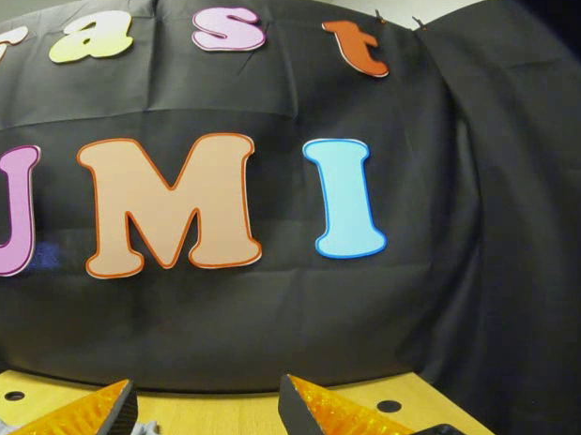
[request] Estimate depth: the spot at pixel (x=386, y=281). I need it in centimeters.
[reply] 65.9 cm
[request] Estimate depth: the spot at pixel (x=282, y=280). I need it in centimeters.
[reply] 61.1 cm
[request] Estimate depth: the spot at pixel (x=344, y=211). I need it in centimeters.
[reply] 68.1 cm
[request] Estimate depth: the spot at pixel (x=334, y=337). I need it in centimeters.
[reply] 60.9 cm
